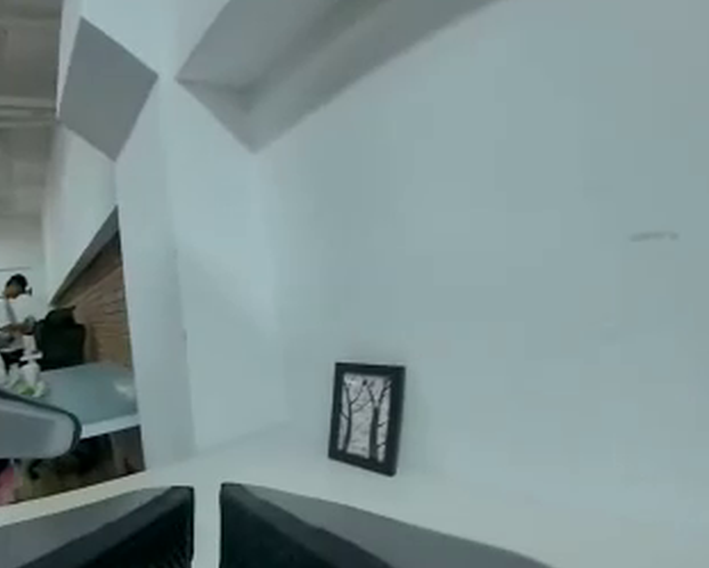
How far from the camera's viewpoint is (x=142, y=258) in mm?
652

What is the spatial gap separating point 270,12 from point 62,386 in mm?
1505

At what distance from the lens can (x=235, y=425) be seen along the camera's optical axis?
1.874 feet

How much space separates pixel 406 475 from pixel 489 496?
0.367 feet

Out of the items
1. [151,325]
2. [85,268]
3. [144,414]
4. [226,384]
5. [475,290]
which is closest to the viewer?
[475,290]

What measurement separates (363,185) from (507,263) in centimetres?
22.5

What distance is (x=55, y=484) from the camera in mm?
1241

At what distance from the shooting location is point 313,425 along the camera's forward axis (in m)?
0.600

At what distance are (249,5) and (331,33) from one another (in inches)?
5.40

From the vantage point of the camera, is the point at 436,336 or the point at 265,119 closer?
the point at 436,336

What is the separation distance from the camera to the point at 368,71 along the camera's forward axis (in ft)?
1.634

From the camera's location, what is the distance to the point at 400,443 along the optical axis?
48.9 cm

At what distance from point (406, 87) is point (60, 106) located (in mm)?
841

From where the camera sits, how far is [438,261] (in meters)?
0.459

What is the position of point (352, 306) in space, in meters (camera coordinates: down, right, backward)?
(0.034, -0.003, -0.547)

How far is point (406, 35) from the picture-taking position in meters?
0.452

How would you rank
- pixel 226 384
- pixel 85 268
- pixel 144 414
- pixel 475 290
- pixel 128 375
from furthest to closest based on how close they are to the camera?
pixel 85 268 → pixel 128 375 → pixel 144 414 → pixel 226 384 → pixel 475 290

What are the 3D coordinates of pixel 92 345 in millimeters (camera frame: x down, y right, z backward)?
(410, -1747, -1866)

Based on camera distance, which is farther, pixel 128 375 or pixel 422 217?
pixel 128 375

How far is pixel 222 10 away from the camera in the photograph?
17.61 inches

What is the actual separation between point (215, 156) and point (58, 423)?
0.584 m

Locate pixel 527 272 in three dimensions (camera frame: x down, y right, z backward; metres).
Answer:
(-0.014, 0.189, -0.396)

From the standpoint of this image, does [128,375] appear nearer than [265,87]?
No
